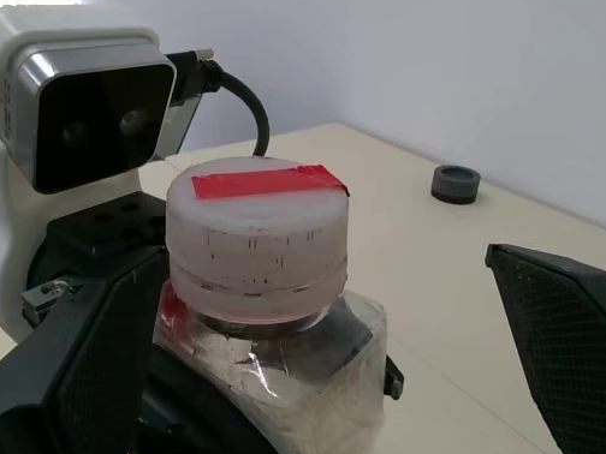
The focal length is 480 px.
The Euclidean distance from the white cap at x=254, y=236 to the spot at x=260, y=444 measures 4.6 cm.
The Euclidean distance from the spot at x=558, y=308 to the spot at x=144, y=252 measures 7.5 cm.
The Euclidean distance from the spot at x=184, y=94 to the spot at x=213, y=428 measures 10.9 cm.
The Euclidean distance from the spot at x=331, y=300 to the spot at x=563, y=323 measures 4.5 cm.
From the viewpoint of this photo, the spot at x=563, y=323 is 8.0 cm away.
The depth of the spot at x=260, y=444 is 10.0 cm.
